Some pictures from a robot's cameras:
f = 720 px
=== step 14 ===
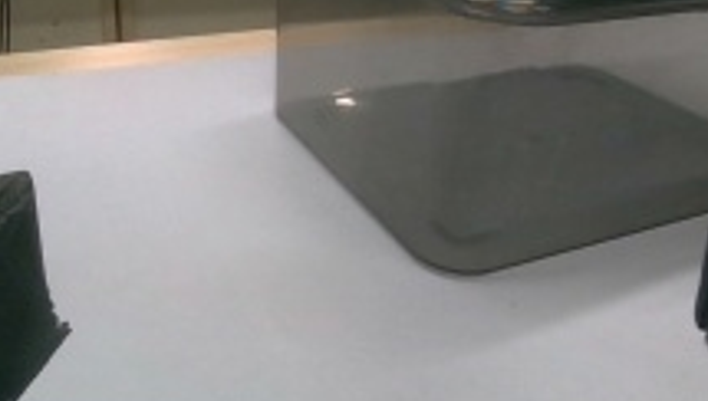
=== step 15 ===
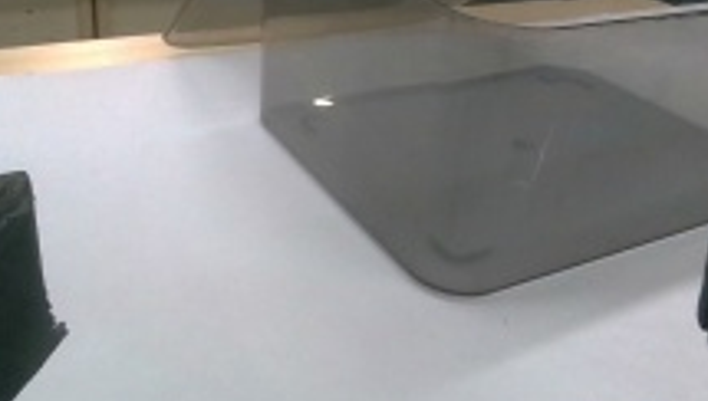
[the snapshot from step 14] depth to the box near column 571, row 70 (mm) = 228
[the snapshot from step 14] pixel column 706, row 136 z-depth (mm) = 283
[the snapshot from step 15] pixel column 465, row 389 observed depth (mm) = 218
